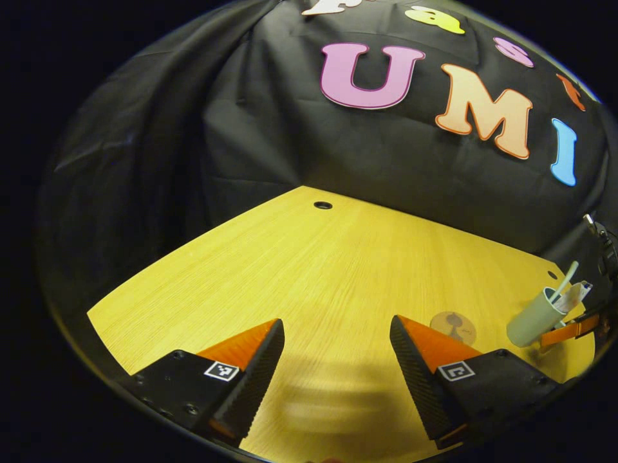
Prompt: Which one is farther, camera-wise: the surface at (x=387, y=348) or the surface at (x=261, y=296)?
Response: surface at (x=261, y=296)

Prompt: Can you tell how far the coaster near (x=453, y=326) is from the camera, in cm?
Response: 20.5

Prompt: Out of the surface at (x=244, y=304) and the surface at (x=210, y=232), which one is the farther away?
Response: surface at (x=210, y=232)

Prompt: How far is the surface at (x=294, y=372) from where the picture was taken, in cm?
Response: 15.7

